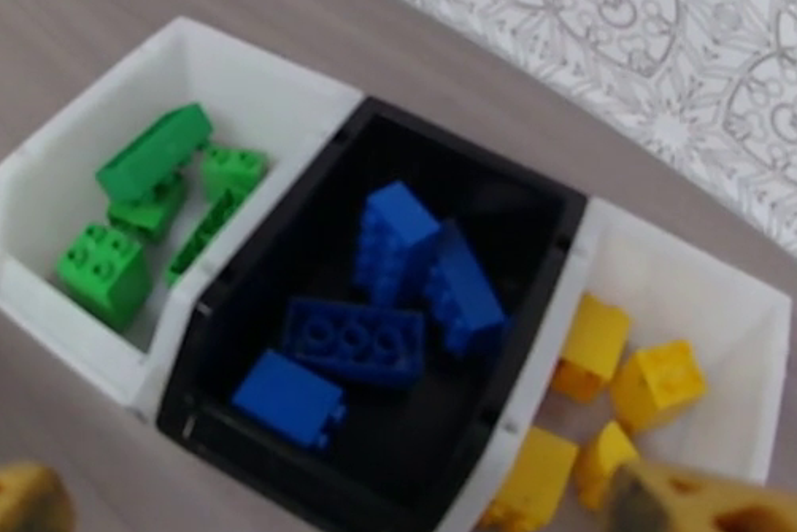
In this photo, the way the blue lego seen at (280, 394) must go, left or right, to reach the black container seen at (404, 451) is right.
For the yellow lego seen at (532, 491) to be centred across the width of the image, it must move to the left.
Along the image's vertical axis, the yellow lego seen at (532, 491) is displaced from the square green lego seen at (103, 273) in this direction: down.
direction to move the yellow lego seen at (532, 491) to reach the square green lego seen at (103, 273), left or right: left
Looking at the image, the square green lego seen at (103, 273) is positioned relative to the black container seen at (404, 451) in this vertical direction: up.
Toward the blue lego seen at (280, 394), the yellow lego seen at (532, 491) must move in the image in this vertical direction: up.
